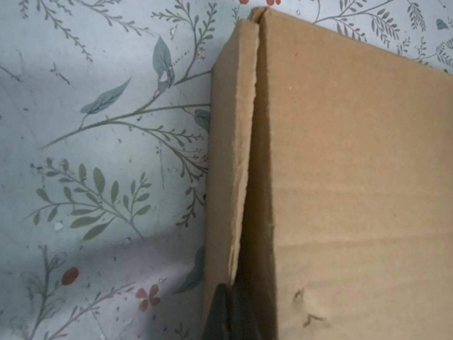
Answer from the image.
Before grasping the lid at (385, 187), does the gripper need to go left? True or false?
false

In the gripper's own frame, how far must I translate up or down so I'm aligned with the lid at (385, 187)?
2.5 centimetres up.

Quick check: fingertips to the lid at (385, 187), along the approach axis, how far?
3.5 centimetres forward.

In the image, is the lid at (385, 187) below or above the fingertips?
Above.

